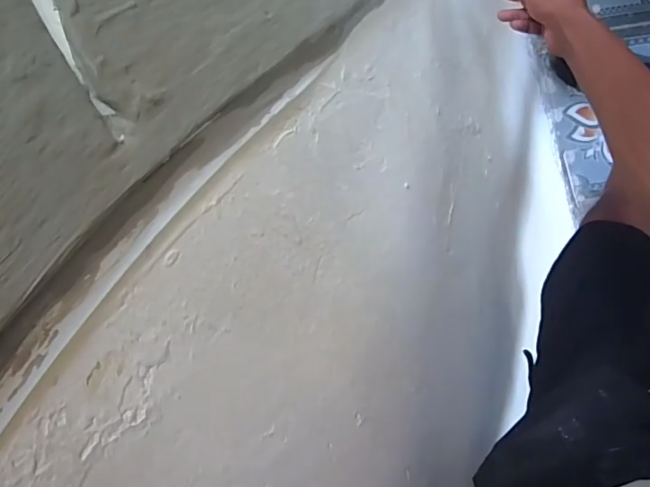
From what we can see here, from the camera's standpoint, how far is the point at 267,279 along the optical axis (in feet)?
1.058

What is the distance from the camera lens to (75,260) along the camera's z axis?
0.214 meters

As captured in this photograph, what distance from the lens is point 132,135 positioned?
0.234m

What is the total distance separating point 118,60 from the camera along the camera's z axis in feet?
0.739

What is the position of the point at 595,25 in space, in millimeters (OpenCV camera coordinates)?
(230, -190, 411)

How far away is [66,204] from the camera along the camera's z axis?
0.203 metres

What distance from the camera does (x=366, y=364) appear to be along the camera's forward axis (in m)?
0.404

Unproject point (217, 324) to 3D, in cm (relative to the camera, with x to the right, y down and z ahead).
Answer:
(-5.7, 4.2, 28.5)

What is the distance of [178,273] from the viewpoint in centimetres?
26.6

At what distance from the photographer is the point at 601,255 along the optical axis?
2.056 ft

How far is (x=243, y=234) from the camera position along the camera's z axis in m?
0.307
